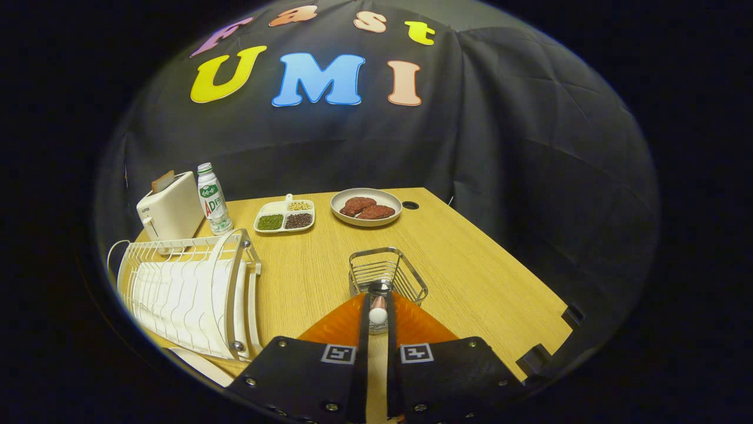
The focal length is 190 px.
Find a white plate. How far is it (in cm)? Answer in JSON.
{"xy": [385, 199], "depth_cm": 30.2}
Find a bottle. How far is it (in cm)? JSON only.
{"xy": [220, 214], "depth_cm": 18.3}
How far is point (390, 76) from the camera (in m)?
0.325
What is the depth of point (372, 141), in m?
0.390
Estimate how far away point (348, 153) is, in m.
0.384
